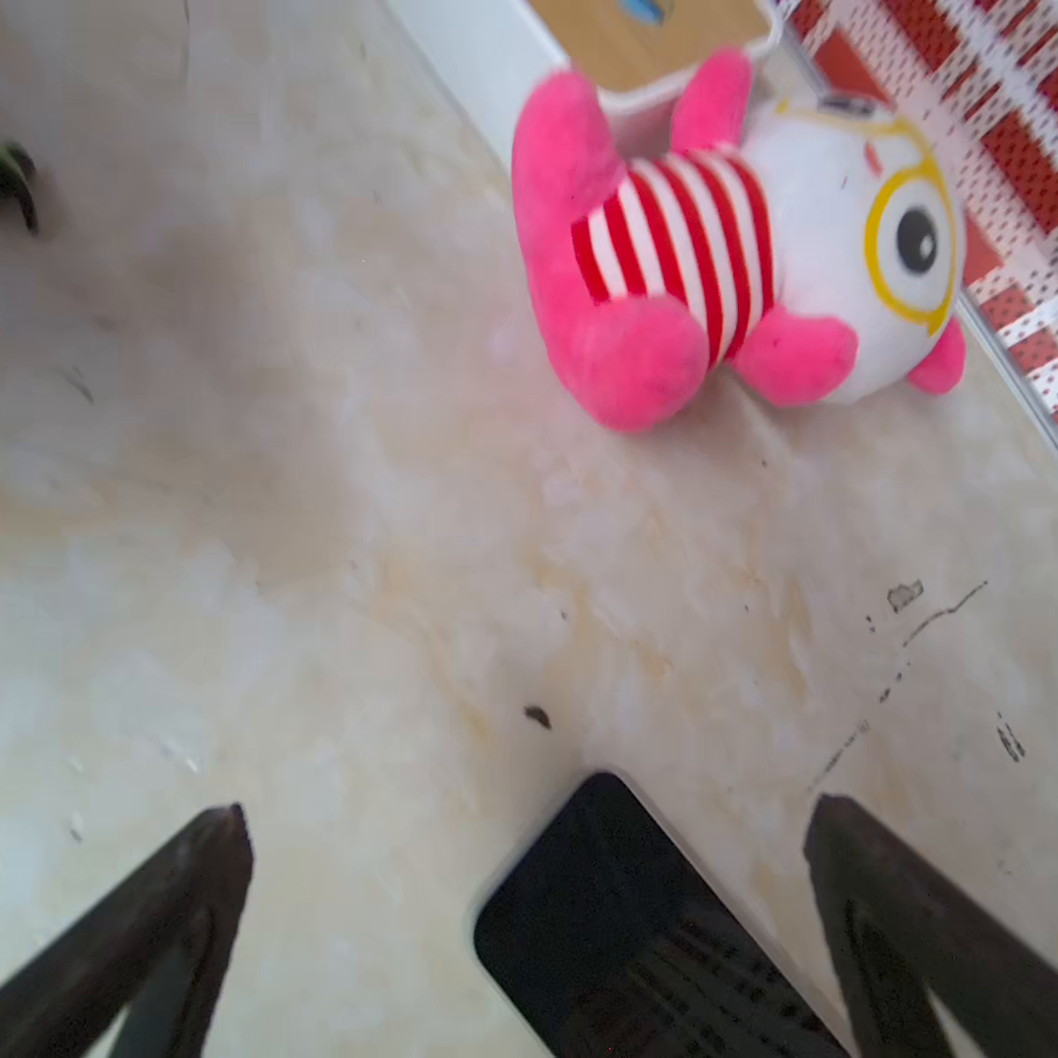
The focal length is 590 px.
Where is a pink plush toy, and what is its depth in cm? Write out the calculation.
Location: (769, 251)
Edges: (525, 259), (956, 207)
Span in pixels = √((956 - 525)² + (259 - 207)²) = 434 px
Actual span ≈ 17.4 cm
Depth = focal length · actual span / span in pixels = 590 · 17.4 / 434 = 23.7 cm
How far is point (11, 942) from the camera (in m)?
0.165
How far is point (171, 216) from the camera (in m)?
0.239
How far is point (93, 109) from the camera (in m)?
0.243
